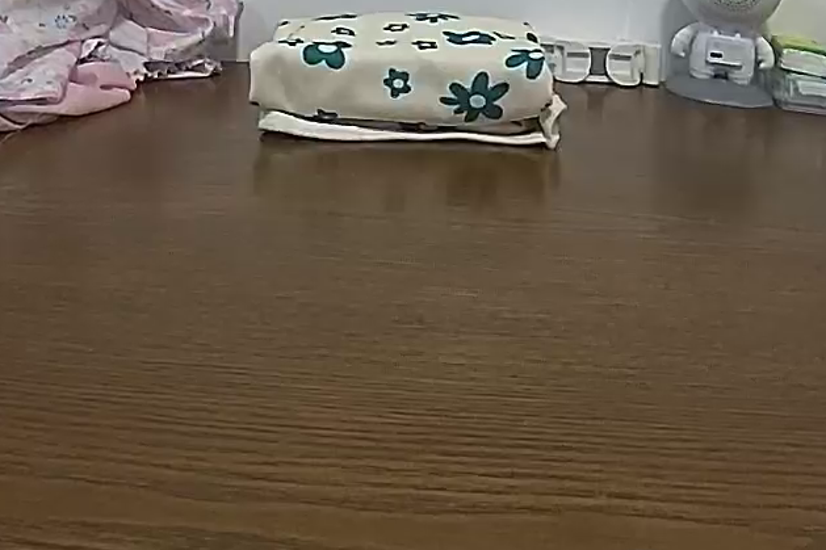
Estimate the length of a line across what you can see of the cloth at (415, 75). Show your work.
Real span ~ 16.2 cm
Edges: (251, 70), (553, 81)
Span in the image = sqrt((553 - 251)**2 + (81 - 70)**2) = 302 px
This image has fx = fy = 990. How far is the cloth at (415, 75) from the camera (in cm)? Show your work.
Depth = focal length * real span / span in the image = 990 * 16.2 / 302 = 53.1 cm
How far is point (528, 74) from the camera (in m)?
0.500
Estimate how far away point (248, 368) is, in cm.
29.7
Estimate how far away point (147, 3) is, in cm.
68.4
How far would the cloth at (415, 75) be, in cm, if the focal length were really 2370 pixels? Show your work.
Depth = focal length * real span / span in the image = 2370 * 16.2 / 302 = 127.1 cm
